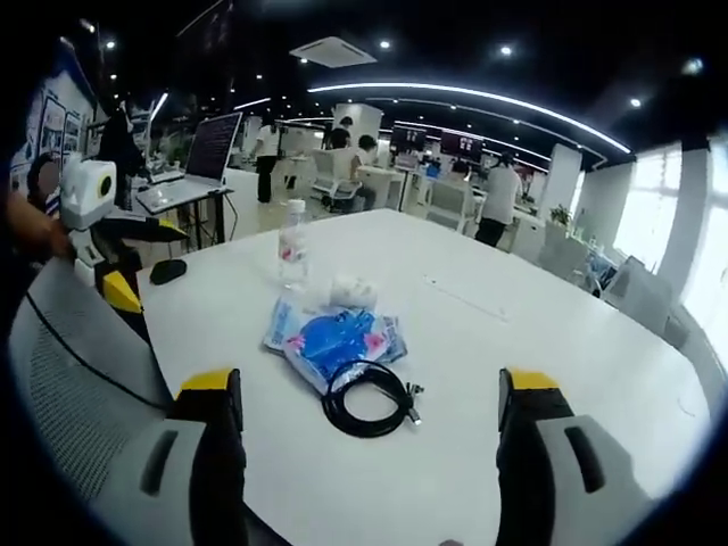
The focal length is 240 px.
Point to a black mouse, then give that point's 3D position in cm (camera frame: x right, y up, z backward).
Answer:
(167,271), at (-45.7, -0.5, -40.6)

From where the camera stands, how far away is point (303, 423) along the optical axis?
0.236 m

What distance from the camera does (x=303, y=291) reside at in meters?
0.482

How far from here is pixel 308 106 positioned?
523.9 cm

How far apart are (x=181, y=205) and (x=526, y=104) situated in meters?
4.565

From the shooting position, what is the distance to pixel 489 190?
241.5 centimetres

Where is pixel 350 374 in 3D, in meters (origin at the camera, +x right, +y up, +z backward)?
(-0.023, -0.140, -0.296)

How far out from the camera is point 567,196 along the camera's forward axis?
3.794 m

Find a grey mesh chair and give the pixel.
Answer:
(68, 375)

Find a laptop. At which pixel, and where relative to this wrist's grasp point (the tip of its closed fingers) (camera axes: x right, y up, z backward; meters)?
(193, 171), offset (-0.670, 0.425, -0.548)

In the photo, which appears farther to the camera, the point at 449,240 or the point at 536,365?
the point at 449,240

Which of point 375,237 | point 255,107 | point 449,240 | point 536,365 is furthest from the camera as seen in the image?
point 255,107

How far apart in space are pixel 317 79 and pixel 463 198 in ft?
14.360

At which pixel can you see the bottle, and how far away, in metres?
[292, 253], 0.438 metres

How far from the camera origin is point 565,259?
1.173 metres

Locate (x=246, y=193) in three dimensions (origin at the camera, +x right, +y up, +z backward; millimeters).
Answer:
(-1085, 667, -1867)

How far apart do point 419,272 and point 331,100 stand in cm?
642.0

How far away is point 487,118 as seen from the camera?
4565 millimetres

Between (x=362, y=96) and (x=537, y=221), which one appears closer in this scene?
(x=537, y=221)

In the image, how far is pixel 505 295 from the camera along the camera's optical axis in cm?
61.3

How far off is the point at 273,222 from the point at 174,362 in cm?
313.1
